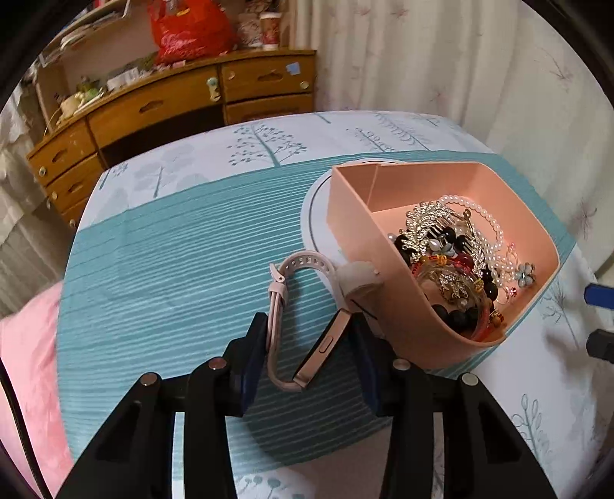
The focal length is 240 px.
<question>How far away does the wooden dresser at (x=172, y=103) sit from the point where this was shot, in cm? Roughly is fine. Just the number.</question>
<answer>55</answer>
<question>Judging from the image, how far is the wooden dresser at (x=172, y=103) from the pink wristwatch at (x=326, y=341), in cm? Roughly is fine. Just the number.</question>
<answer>84</answer>
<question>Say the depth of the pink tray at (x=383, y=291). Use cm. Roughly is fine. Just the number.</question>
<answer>12</answer>
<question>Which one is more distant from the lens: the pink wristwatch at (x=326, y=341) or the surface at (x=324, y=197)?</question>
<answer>surface at (x=324, y=197)</answer>
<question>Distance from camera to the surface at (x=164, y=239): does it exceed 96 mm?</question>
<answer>yes</answer>
